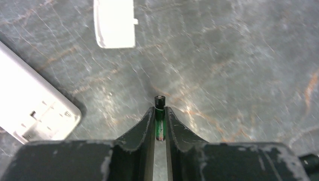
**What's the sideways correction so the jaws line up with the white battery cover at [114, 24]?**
left: 43 mm

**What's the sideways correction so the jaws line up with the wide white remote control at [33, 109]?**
left: 113 mm

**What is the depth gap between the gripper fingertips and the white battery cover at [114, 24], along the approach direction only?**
68 mm

